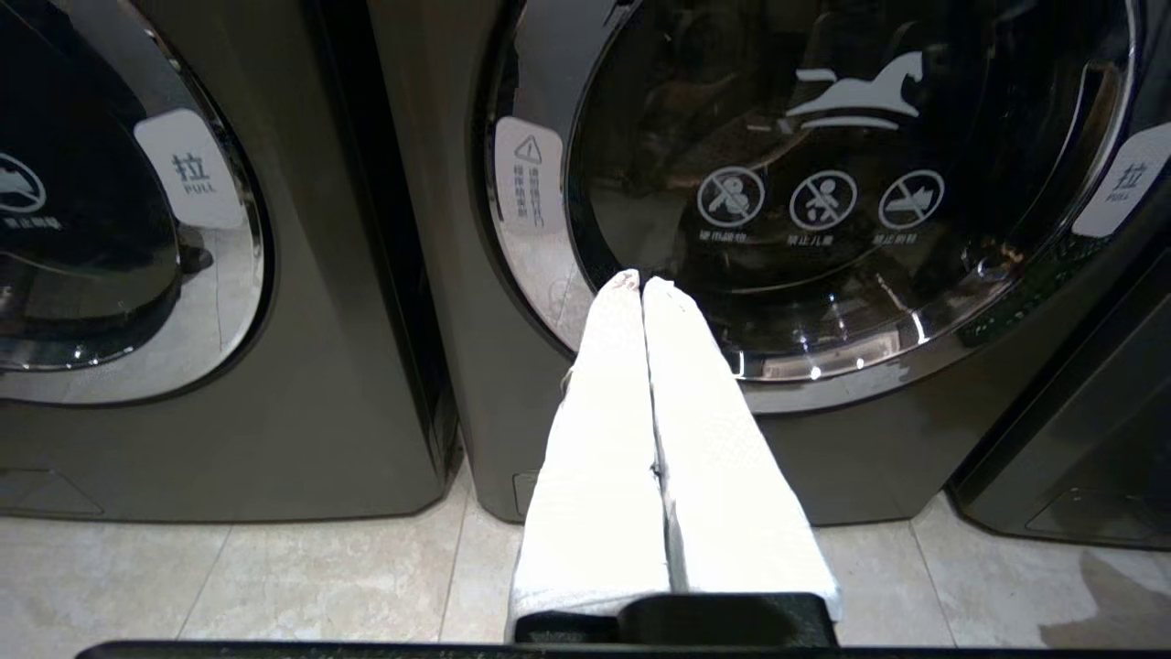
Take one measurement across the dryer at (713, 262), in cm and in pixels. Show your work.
True size ≈ 62.8 cm
Edges: (428, 262), (1127, 262)
Size in pixels = 1127 − 428 = 699 px
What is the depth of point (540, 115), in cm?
43.0
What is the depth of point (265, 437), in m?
0.727
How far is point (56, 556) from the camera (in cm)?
87.6
